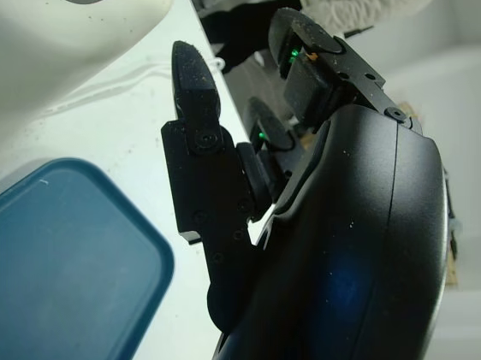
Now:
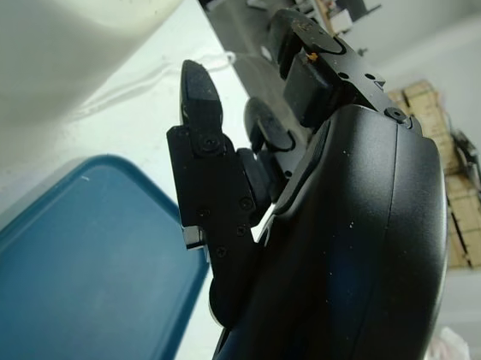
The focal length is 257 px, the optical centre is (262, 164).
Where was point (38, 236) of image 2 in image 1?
out of view
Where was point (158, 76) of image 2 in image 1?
[140, 77]
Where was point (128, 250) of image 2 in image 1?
[84, 261]
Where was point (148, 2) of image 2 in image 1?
[121, 22]
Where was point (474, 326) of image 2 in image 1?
[432, 343]
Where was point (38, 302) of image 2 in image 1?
out of view
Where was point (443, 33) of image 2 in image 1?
[429, 60]
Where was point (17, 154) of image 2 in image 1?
out of view
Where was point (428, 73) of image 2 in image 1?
[411, 97]
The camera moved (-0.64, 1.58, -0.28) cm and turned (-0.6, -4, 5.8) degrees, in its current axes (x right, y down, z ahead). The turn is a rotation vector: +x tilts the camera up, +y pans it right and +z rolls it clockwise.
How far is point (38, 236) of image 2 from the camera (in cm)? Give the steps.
In image 1: out of view, so can't triangulate
Depth by eye ≈ 17.5 cm
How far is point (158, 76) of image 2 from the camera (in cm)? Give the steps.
In image 1: (140, 77)
Lens distortion: small
Corrected for the turn = (140, 77) rotated by (0.6, 4, -5.8) degrees = (153, 88)
Shift in y = 88 - 76 = 12 px
Pixels from centre = 88 - 164 = -76 px
Depth = (focal length × move down - pixels from centre × move ahead) / shift = (257 × 1.58 - (-76) × (-0.28)) / 12 = (406.06 - 21.28) / 12 = 384.78 / 12 = 32.1 cm
